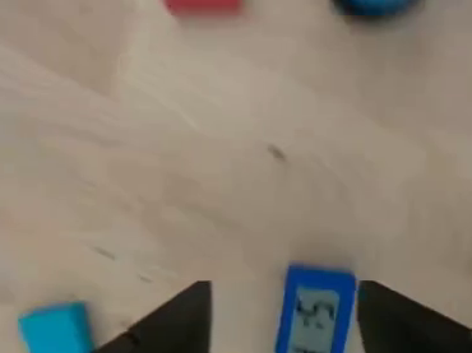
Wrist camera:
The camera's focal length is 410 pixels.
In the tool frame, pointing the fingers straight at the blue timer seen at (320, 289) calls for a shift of 2.7 centimetres to the right and 4.6 centimetres down.
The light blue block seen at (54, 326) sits 17.2 centimetres from the gripper's fingertips.
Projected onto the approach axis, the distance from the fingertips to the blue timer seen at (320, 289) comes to 8.5 centimetres.
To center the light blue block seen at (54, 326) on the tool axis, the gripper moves 11.7 centimetres to the left and 7.8 centimetres down.
